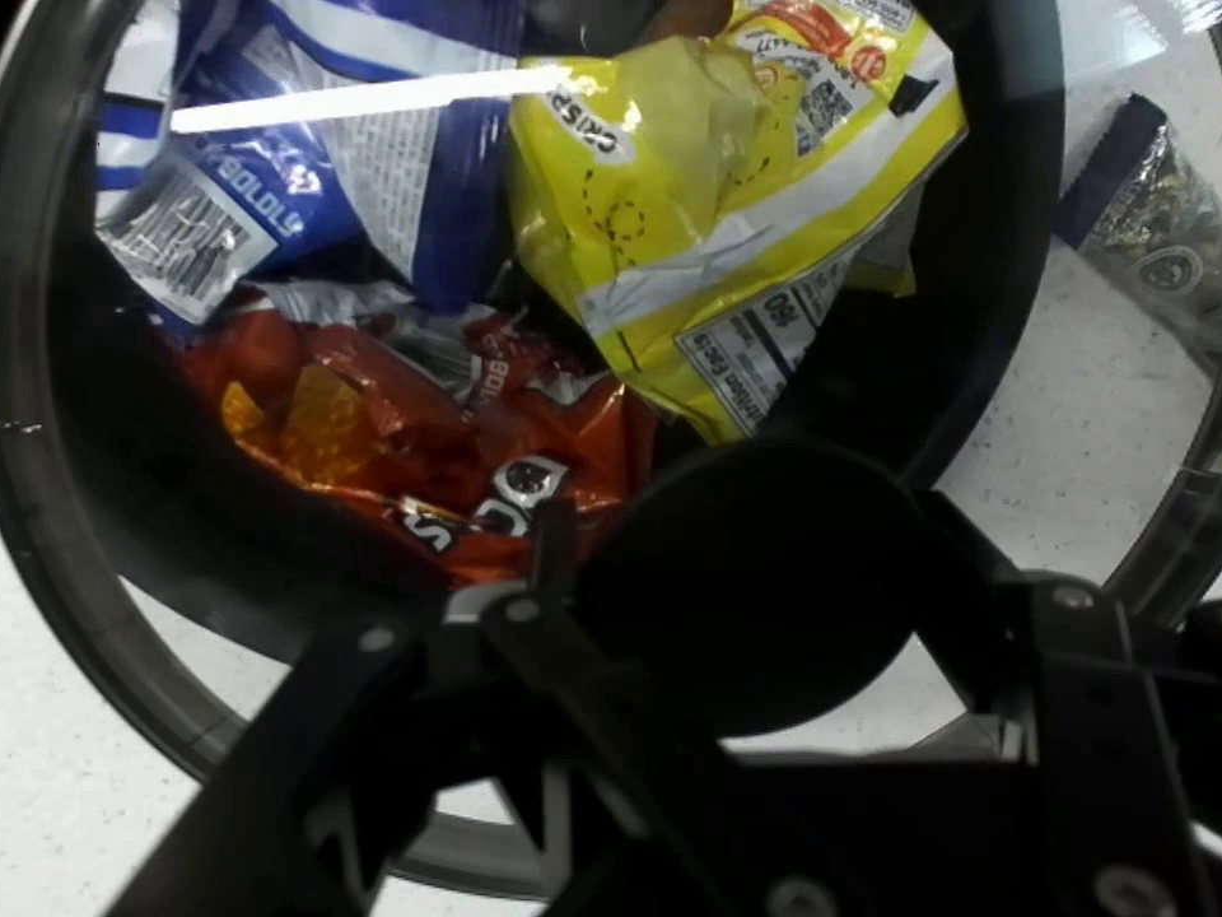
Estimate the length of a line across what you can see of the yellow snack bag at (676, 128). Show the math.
Real size ≈ 7.5 cm
Endpoints: (577, 59), (855, 254)
Apparent size = √((855 - 577)² + (254 - 59)²) = 340 px
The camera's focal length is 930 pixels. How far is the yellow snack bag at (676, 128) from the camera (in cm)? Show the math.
Distance from the camera = focal length · real size / apparent size = 930 · 7.5 / 340 = 20.5 cm
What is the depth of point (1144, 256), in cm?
28.9
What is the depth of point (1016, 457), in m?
0.34
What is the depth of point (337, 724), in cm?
10.0
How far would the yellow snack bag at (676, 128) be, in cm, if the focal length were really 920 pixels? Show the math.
Distance from the camera = focal length · real size / apparent size = 920 · 7.5 / 340 = 20.3 cm
